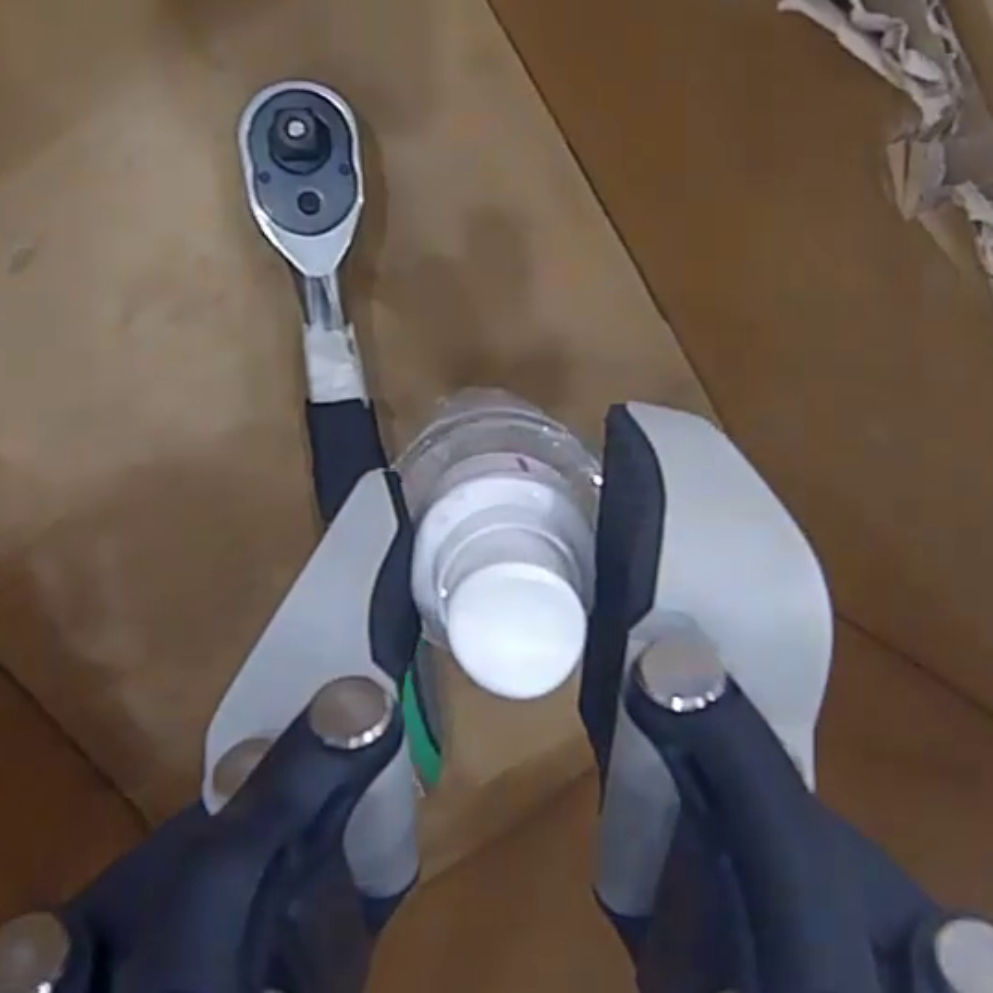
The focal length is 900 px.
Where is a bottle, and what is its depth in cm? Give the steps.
Position in the image: (498, 481)
Opposite edges: (415, 544), (592, 544)
Span in pixels = 592 - 415 = 177 px
Actual span ≈ 2.3 cm
Depth = focal length × actual span / span in pixels = 900 × 2.3 / 177 = 11.7 cm
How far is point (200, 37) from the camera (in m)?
0.228
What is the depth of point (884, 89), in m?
0.126
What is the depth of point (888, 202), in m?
0.141
